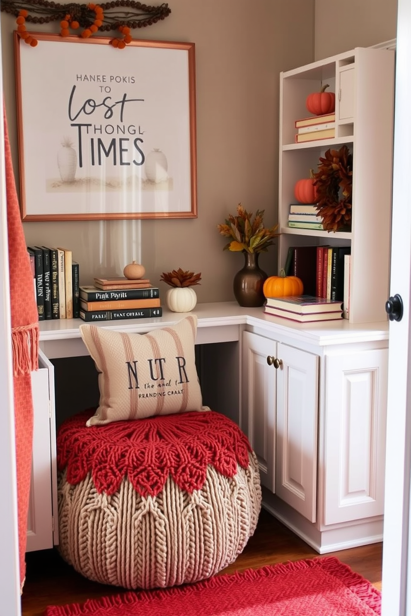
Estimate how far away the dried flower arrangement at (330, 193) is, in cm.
271.7
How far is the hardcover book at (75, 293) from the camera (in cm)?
286.5
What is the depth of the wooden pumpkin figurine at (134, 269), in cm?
293.2
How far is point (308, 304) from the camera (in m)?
2.695
